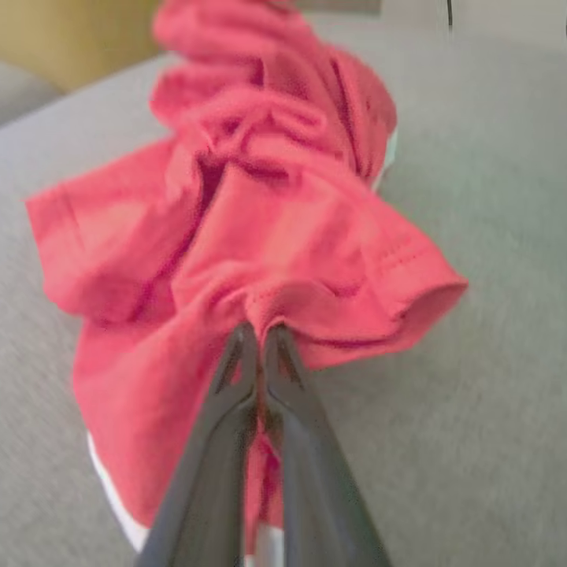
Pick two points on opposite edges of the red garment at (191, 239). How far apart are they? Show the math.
True size: about 15.8 cm
Edge pixels: (81, 316), (392, 102)
Size in pixels = sqrt((392 - 81)^2 + (316 - 102)^2) = 378 px
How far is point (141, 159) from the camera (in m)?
0.191
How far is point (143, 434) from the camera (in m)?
0.104
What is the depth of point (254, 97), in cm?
14.7
